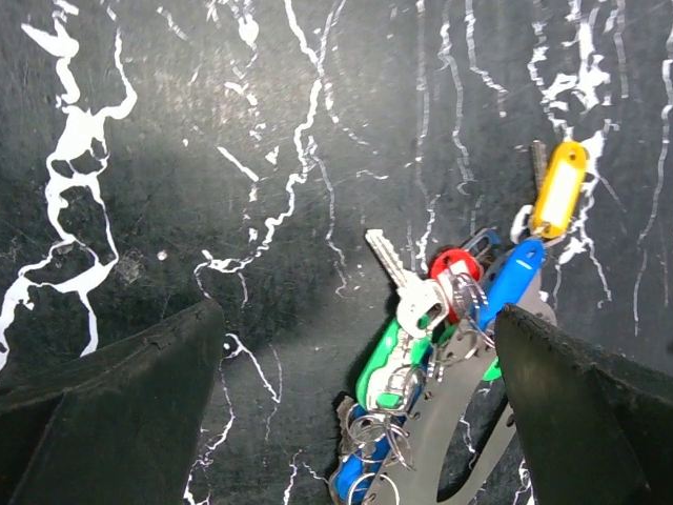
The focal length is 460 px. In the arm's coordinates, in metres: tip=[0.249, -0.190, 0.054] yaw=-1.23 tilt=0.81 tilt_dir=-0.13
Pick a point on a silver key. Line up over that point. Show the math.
Silver key: at (421, 312)
Spot straight below the gripper: (319, 286)
Error right in the picture ≈ 0.044 m
Error up in the picture ≈ -0.014 m
Picture right, in the arm's axes = (cos(yaw), sin(yaw)) = (cos(-1.23), sin(-1.23)) = (0.334, -0.942)
Picture up, in the arm's axes = (-sin(yaw), cos(yaw)) = (0.942, 0.334)
Move = error right · picture right + error up · picture up = 0.044 · (0.334, -0.942) + (-0.014) · (0.942, 0.334) = (0.002, -0.046) m
Goal = tip + move = (0.249, -0.190) + (0.002, -0.046) = (0.251, -0.236) m
Length of the move = √(0.002² + (-0.046)²) = 0.046 m
Already lined up (within 0.02 m)? 0.046 ≥ 0.02, so no
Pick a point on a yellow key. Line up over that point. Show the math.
Yellow key: at (567, 170)
Spot straight below the gripper: (319, 286)
Error right in the picture ≈ 0.126 m
Error up in the picture ≈ 0.047 m
Picture right, in the arm's axes = (cos(yaw), sin(yaw)) = (cos(-1.23), sin(-1.23)) = (0.334, -0.942)
Picture up, in the arm's axes = (-sin(yaw), cos(yaw)) = (0.942, 0.334)
Move = error right · picture right + error up · picture up = 0.126 · (0.334, -0.942) + 0.047 · (0.942, 0.334) = (0.086, -0.103) m
Goal = tip + move = (0.249, -0.190) + (0.086, -0.103) = (0.335, -0.293) m
Length of the move = √(0.086² + (-0.103)²) = 0.134 m
Already lined up (within 0.02 m)? 0.134 ≥ 0.02, so no
